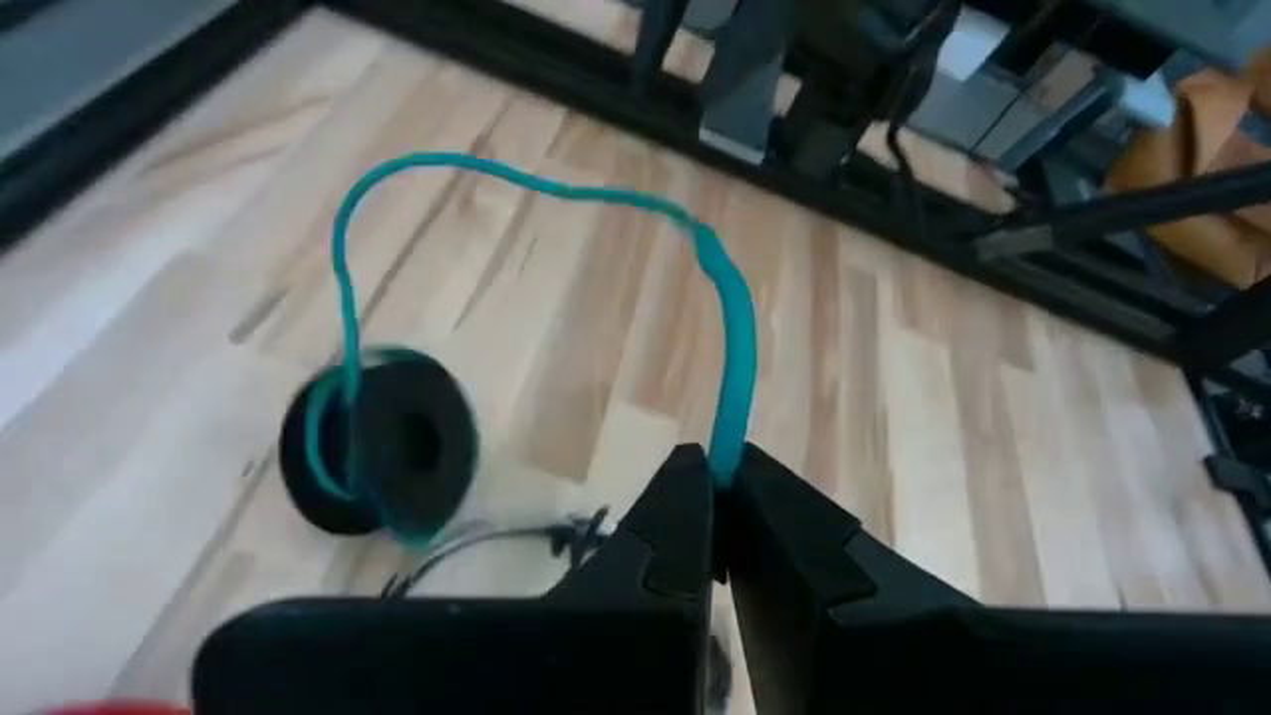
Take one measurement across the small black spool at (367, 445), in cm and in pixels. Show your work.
Actual size ~ 7.1 cm
Opposite edges: (281, 445), (477, 445)
Apparent size = 477 - 281 = 196 px
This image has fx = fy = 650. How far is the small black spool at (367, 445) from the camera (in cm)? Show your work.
Depth = focal length * actual size / apparent size = 650 * 7.1 / 196 = 23.5 cm
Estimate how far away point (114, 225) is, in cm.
30.0
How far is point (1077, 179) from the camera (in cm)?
57.1
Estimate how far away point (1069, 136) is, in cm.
121.8
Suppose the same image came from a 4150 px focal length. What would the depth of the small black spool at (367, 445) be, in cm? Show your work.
Depth = focal length * actual size / apparent size = 4150 * 7.1 / 196 = 150.3 cm
